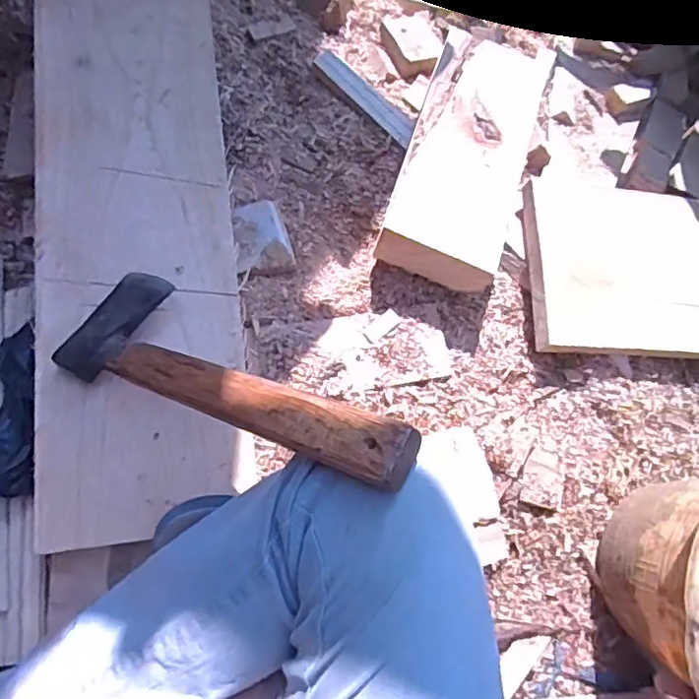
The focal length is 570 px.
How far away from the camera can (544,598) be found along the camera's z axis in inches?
22.49

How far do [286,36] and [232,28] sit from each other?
0.234 feet

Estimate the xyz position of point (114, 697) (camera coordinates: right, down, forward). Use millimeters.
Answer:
(-165, 245, 404)

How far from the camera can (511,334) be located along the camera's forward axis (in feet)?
2.03

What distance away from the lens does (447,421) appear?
57.4cm

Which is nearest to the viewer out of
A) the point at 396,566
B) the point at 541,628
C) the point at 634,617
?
the point at 396,566

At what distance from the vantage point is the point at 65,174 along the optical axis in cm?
55.8

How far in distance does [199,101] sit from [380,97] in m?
0.20

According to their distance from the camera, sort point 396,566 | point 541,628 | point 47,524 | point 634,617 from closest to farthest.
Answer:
point 396,566
point 47,524
point 634,617
point 541,628

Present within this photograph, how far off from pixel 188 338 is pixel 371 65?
408mm

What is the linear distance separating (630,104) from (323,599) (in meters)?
0.75

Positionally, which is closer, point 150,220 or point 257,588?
point 257,588

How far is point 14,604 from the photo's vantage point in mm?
472

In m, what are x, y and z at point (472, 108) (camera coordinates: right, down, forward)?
(0.129, -0.253, 0.604)

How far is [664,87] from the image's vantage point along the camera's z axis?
83.6cm

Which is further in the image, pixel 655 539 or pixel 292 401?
pixel 655 539

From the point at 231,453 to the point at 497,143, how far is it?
16.10 inches

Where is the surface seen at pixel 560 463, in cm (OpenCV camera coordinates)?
(21.7, 11.7, 58.9)

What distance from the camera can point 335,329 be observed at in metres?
0.58

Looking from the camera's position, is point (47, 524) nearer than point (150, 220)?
Yes

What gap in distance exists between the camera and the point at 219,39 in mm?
680

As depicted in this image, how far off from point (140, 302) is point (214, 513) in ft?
0.64

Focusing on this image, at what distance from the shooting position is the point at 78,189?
0.56 m
